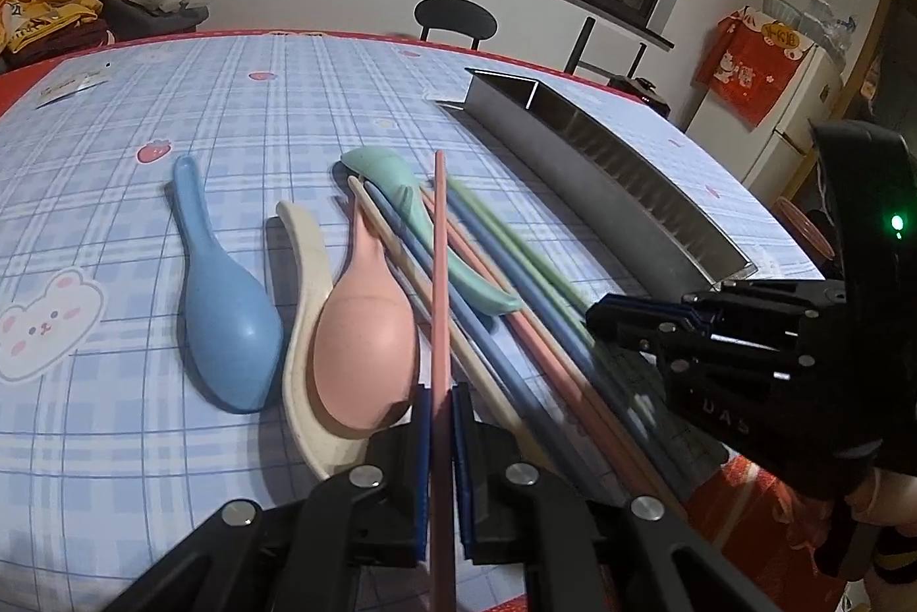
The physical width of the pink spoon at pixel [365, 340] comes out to 3 cm.
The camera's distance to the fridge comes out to 130 cm.
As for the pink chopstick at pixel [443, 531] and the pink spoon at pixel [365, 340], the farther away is the pink spoon.
